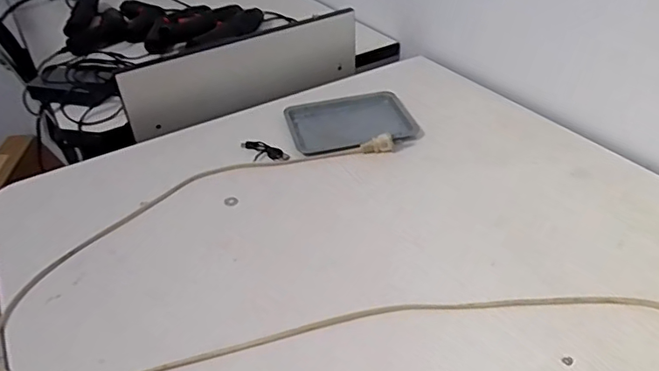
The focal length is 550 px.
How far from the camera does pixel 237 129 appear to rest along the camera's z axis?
752 millimetres

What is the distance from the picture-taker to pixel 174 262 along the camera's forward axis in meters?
0.624

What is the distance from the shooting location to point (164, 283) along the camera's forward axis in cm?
61.7

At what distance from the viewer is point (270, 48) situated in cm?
86.5

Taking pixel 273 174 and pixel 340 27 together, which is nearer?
pixel 273 174

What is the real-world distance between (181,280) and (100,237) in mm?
99

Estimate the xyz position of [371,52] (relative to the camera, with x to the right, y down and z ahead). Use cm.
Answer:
(7.3, -23.6, 96.4)

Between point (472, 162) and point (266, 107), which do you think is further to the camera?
point (266, 107)

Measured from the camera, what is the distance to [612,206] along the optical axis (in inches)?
23.47

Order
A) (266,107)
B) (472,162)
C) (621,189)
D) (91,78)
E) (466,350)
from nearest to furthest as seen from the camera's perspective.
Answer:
(466,350) < (621,189) < (472,162) < (266,107) < (91,78)

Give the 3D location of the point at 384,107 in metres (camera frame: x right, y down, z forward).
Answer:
(0.081, -0.114, 0.793)

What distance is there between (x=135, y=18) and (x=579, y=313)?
999mm

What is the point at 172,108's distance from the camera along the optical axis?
2.676 feet

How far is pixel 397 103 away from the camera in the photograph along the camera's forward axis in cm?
79.0

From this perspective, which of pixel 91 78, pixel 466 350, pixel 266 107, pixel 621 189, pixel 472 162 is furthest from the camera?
pixel 91 78

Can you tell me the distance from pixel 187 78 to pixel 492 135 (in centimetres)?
44.4

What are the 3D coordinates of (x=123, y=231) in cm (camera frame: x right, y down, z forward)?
(-23.3, 5.2, 61.8)

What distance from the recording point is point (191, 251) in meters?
0.628

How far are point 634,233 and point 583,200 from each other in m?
0.065

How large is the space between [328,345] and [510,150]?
0.365 metres

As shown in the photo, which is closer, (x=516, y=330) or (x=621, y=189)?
(x=516, y=330)

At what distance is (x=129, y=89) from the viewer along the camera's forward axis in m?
0.754

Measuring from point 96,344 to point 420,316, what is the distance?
35.7cm
